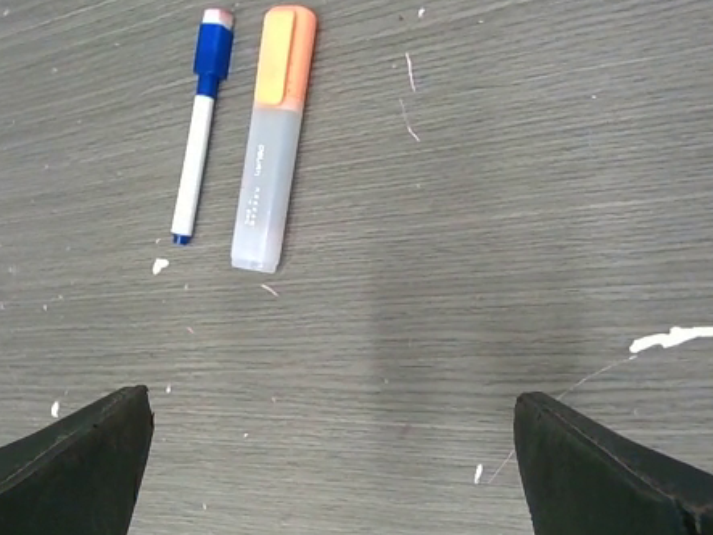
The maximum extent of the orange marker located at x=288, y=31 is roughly 114 millimeters.
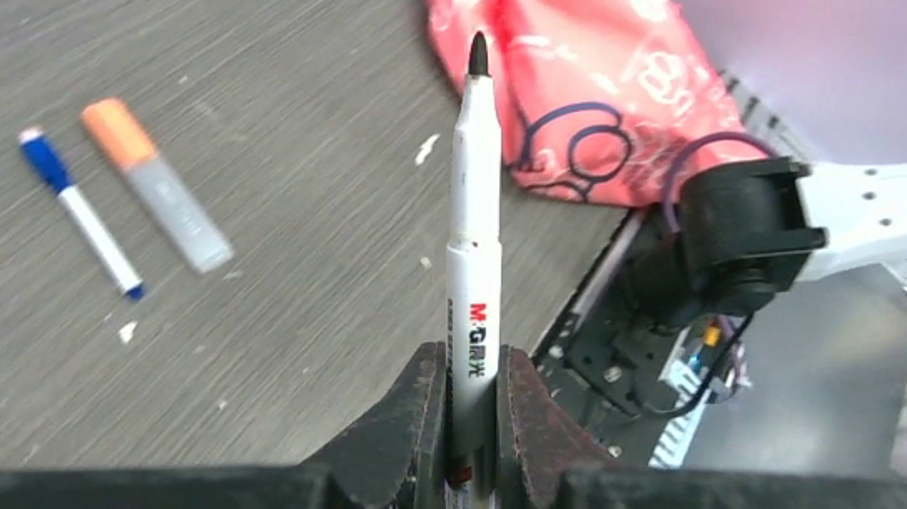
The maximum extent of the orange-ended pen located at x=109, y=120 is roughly 116 millimeters.
